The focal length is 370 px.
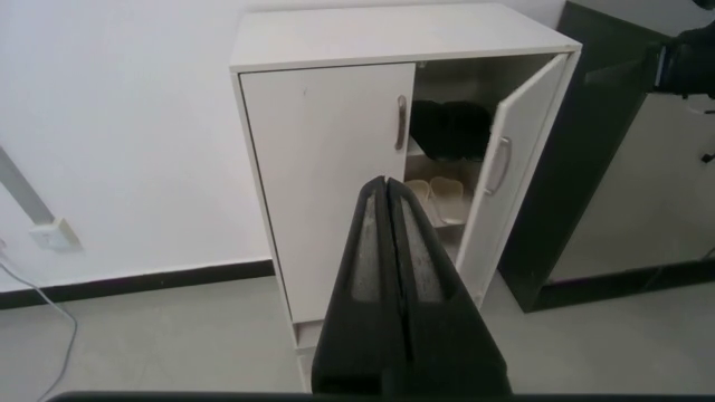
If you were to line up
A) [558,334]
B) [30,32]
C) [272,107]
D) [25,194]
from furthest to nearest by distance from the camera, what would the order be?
[558,334] → [25,194] → [30,32] → [272,107]

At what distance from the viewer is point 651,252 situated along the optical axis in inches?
32.69

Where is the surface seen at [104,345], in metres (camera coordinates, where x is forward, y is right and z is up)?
(0.849, -0.578, -0.321)

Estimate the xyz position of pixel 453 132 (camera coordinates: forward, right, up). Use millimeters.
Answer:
(610, 161, 122)

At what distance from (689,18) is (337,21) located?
54.3 cm

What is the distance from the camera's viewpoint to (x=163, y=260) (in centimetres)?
89.2

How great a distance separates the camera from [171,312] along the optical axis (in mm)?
907

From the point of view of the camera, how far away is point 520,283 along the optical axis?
0.905 m

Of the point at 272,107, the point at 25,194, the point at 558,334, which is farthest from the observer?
the point at 558,334

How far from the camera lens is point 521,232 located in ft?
2.866

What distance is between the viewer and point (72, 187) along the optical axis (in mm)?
728

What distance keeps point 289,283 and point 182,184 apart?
0.325 m

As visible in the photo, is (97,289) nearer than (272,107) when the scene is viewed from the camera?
No

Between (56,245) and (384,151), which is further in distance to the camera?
(56,245)

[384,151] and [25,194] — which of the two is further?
[25,194]

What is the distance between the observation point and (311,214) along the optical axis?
54.7cm

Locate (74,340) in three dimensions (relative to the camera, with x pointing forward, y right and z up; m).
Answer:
(0.859, -0.654, -0.311)

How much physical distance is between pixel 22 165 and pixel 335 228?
605mm

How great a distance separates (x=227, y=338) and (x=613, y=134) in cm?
87.2

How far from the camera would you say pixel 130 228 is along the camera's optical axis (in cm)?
81.3

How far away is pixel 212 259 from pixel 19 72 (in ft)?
1.672

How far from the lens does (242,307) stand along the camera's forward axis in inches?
36.12

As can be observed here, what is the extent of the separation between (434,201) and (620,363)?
57.1 centimetres
